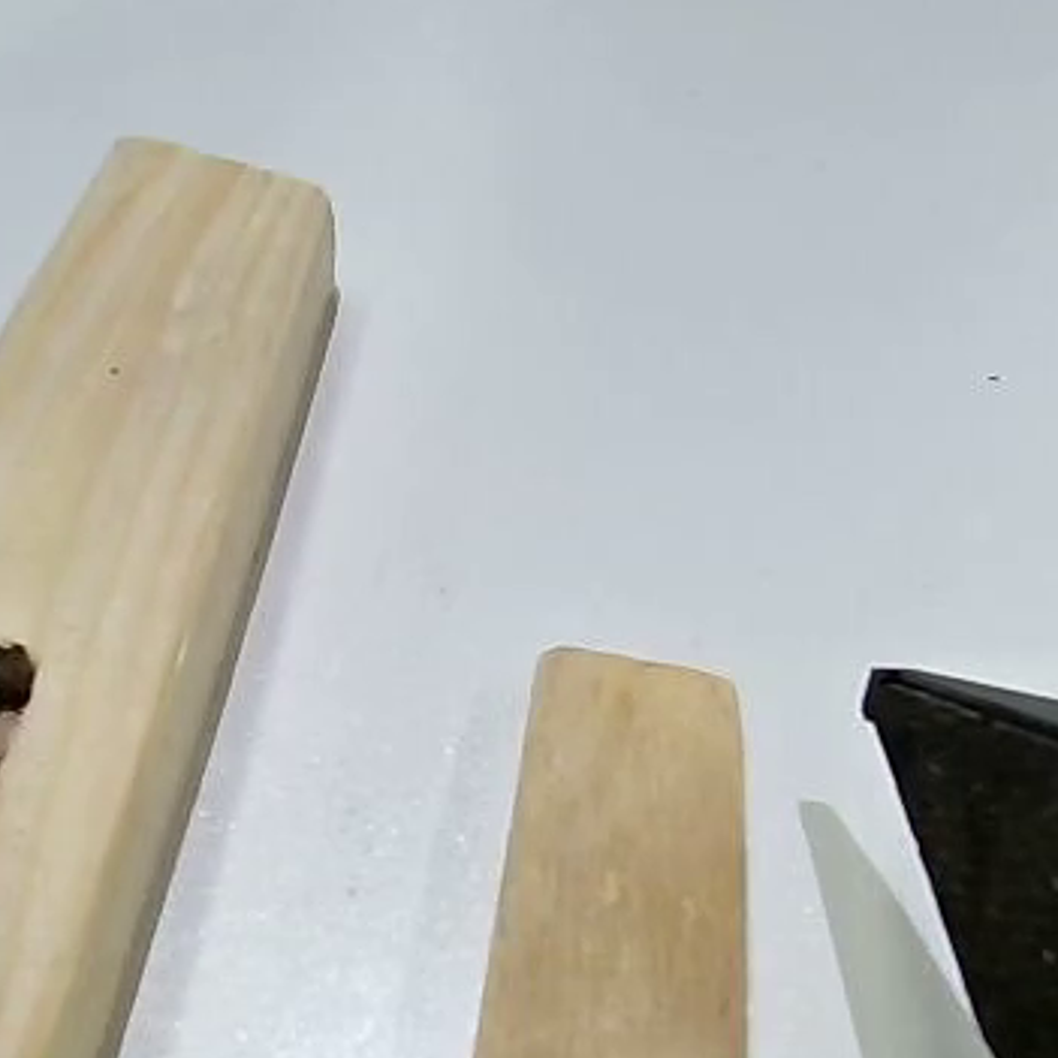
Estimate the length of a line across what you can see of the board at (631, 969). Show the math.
True size ≈ 2.5 cm
Edges: (489, 969), (743, 969)
Apparent size = 743 − 489 = 254 px
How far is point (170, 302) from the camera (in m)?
0.129
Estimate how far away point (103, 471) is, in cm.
11.2
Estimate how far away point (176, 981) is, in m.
0.094
